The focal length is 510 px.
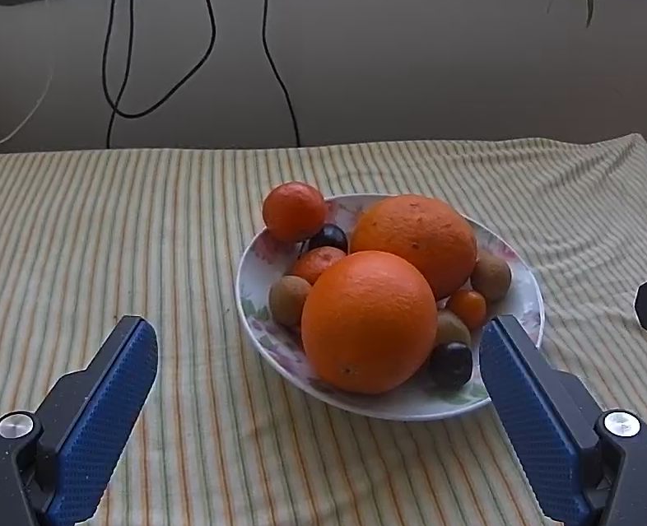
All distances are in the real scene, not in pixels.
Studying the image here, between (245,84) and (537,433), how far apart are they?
1.746ft

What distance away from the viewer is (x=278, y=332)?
0.27 metres

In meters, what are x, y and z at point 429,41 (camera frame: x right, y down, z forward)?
(0.128, -0.260, 0.551)

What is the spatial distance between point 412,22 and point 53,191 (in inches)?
16.86

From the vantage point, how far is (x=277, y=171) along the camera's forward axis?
0.42 m

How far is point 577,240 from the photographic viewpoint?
38.2 centimetres

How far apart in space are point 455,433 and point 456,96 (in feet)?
1.58

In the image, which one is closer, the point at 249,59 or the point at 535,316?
the point at 535,316

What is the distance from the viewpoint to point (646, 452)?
0.220ft

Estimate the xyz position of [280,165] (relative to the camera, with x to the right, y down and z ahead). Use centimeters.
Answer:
(-3.7, -8.3, 42.7)

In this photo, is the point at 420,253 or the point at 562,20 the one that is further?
the point at 562,20

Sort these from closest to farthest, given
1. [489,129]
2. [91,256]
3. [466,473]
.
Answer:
[466,473] → [91,256] → [489,129]

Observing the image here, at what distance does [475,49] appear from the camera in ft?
1.86

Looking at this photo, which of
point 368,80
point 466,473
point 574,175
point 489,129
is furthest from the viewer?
point 489,129

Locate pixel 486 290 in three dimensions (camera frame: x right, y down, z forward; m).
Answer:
(0.097, 0.018, 0.291)

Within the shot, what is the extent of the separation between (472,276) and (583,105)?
52.6 centimetres

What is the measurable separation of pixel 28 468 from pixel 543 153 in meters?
0.51

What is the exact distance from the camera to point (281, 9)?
49.4 cm

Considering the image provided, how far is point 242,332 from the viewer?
0.967 ft

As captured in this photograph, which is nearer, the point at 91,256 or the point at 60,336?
the point at 60,336

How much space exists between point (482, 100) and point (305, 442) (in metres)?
0.53

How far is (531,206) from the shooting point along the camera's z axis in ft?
1.36

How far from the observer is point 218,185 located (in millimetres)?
399
